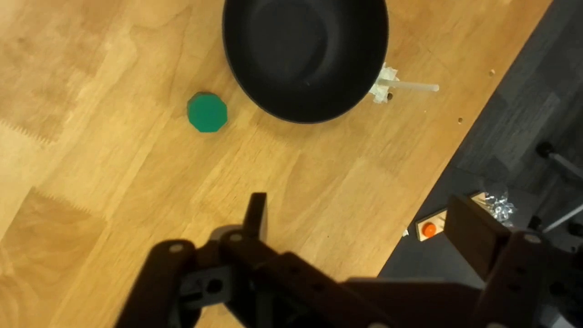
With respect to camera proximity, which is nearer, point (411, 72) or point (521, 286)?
point (521, 286)

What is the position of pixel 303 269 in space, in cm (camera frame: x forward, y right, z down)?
(9.1, 0.3, 2.8)

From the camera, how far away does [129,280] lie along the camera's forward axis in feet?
1.28

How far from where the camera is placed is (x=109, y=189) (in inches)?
14.09

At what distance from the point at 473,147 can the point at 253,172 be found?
57.39 inches

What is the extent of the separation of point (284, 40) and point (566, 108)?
1928mm

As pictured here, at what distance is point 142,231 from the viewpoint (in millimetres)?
380

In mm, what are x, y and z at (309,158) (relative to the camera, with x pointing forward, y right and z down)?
(427, 21, -9)

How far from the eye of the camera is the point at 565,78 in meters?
1.64

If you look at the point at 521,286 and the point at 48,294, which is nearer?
the point at 521,286

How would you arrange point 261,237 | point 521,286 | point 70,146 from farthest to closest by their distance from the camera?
point 70,146, point 261,237, point 521,286

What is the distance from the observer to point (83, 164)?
1.126ft

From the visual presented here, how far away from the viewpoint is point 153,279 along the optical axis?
3.67 inches

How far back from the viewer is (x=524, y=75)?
154.9 cm

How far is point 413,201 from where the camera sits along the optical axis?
504 mm

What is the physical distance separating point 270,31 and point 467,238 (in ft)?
1.00

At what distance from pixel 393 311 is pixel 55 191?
373mm

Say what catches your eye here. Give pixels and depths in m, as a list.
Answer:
- table (358, 207): 0.472 m
